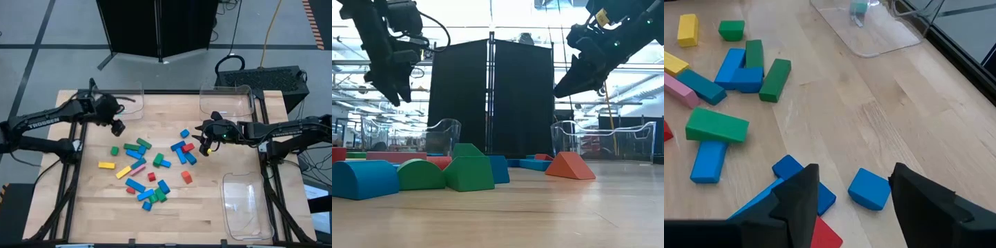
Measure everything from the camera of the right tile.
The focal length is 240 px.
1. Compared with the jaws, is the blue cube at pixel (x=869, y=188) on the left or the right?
Right.
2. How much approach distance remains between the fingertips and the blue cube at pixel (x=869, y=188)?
10.5 centimeters.
